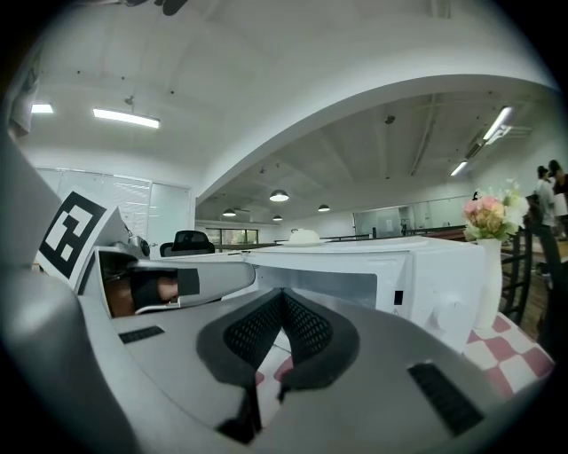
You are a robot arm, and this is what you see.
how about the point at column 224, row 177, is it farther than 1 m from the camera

yep

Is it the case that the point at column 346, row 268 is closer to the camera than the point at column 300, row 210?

yep

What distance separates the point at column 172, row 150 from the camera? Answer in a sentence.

It's roughly 2.4 m from the lens.

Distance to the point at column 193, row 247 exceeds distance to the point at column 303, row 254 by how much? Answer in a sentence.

The point at column 193, row 247 is 0.8 m farther back.

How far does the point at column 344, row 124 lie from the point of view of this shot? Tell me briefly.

Roughly 2.4 m from the viewpoint.

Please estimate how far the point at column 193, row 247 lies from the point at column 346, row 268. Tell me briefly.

Roughly 1.3 m.

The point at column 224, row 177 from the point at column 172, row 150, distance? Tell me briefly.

~1.9 m

